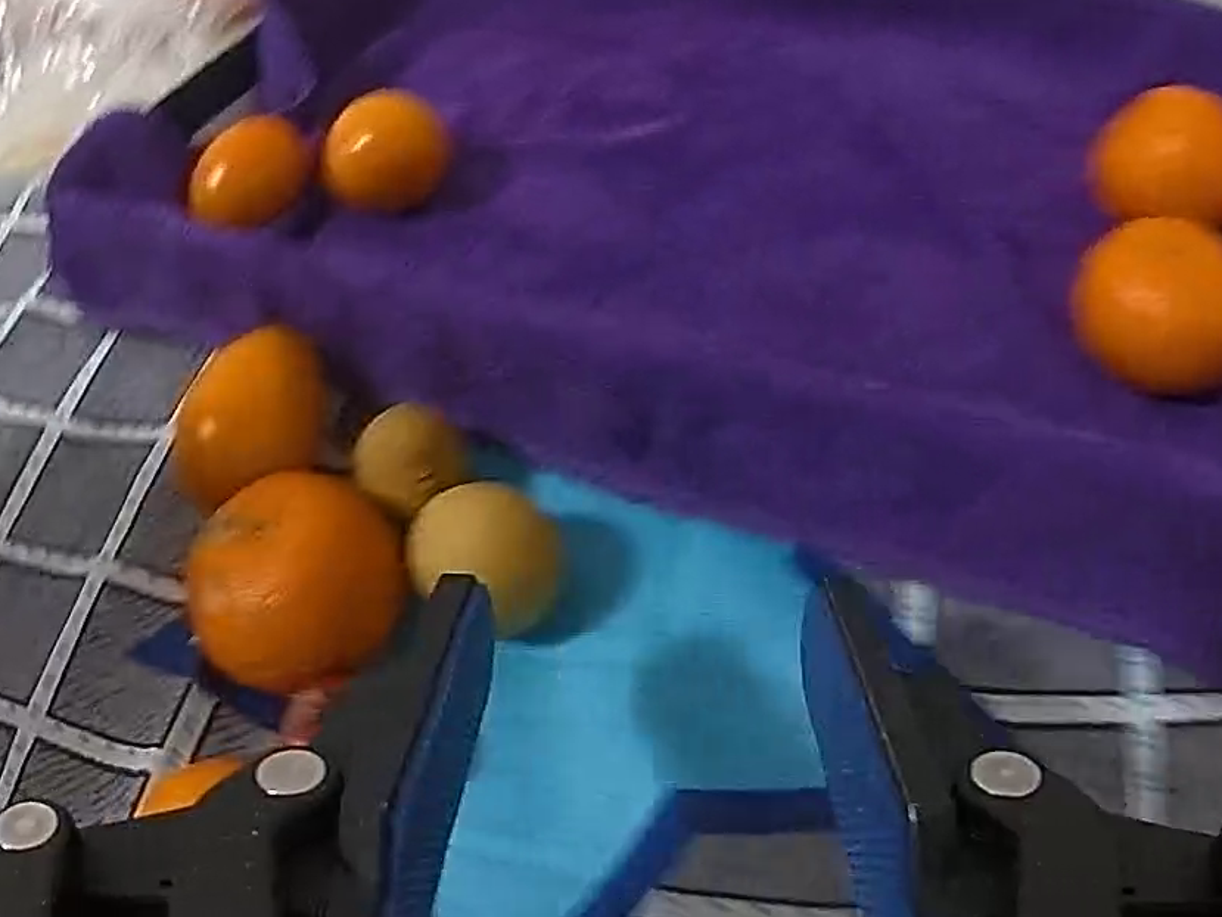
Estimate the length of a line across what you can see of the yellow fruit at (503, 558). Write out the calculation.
True span ≈ 2.7 cm
Edge pixels: (419, 515), (559, 587)
Span in the image = √((559 - 419)² + (587 - 515)²) = 157 px
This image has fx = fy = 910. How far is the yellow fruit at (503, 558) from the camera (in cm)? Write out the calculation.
Depth = focal length · true span / span in the image = 910 · 2.7 / 157 = 15.6 cm
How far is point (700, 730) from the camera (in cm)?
14.3
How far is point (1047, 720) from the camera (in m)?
0.136
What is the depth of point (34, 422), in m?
0.202
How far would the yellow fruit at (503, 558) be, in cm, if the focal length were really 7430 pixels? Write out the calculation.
Depth = focal length · true span / span in the image = 7430 · 2.7 / 157 = 127.8 cm
